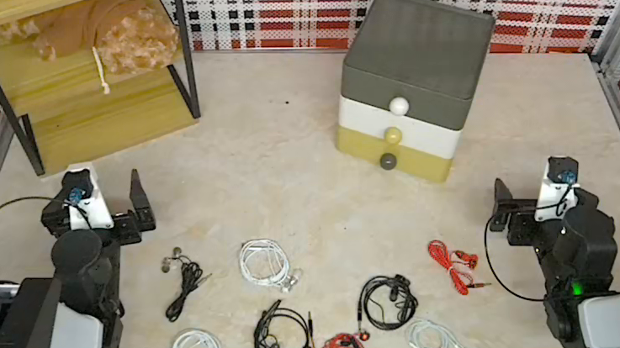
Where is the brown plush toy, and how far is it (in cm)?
(125, 34), 89.8 cm
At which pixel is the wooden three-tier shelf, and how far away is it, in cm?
(92, 58), 95.5 cm
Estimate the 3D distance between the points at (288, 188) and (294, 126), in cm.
13.5
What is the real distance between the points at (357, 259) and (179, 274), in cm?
27.6
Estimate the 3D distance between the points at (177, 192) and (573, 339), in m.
0.624
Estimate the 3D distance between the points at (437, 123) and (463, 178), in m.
0.170
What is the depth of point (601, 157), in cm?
108.9
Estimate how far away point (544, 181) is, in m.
0.821
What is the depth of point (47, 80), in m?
0.965
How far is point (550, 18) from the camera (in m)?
1.225
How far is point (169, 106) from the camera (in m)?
1.146
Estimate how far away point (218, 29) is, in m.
1.263
